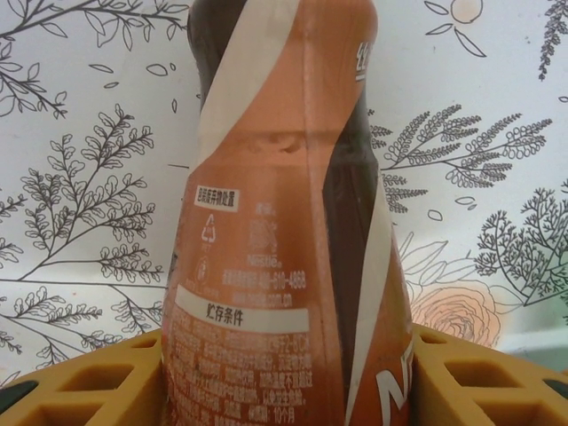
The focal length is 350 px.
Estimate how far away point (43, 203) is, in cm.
10.0
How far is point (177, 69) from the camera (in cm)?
9.1
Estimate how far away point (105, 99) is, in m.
0.092
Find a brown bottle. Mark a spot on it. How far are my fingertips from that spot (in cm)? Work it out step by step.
Where the fingertips would meet: at (287, 343), depth ≈ 9.3 cm
Brown bottle: at (276, 223), depth ≈ 5.6 cm
Ahead = object depth − fingertip depth = 5.6 − 9.3 = -3.7 cm
Right of the fingertips ≈ -0.3 cm
Down from the fingertips ≈ -3.3 cm
Distance = √(ahead² + right² + down²) = √((-3.7)² + (-0.3)² + (-3.3)²) = 5.0 cm
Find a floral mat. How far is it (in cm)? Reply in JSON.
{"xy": [81, 177], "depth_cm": 9.8}
